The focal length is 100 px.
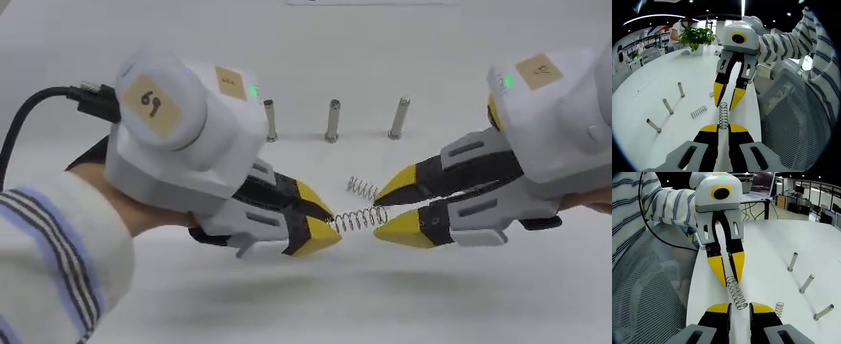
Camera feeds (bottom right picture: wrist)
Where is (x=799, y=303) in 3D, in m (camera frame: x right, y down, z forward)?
(0.158, 0.102, 0.151)

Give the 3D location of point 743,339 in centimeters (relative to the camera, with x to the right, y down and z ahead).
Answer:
(2.5, 14.7, 12.6)

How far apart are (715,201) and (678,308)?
0.251m

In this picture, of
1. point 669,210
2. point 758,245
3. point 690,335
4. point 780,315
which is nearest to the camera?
point 690,335

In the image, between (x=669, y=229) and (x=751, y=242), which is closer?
(x=669, y=229)

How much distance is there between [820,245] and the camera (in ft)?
0.964

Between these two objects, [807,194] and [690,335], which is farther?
[807,194]

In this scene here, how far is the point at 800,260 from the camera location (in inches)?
9.77

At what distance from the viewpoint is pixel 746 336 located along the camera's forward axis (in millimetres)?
131

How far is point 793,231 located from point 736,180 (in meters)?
0.449

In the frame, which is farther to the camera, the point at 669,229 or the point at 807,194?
the point at 807,194

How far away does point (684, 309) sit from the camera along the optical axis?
8.67 inches

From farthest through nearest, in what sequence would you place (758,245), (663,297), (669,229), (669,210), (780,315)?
(758,245), (669,229), (669,210), (663,297), (780,315)

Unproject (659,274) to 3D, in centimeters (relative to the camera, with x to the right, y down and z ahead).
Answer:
(-17.6, 4.0, 20.6)

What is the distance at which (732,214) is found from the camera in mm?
159

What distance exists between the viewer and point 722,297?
0.204m

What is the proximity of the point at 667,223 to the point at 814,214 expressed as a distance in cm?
601.3

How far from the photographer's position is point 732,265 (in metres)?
0.152

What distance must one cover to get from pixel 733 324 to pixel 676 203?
0.307 m

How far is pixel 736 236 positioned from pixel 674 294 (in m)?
0.214

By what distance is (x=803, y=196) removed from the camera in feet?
11.076

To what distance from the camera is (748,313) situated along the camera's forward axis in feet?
0.548

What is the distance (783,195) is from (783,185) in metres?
1.275
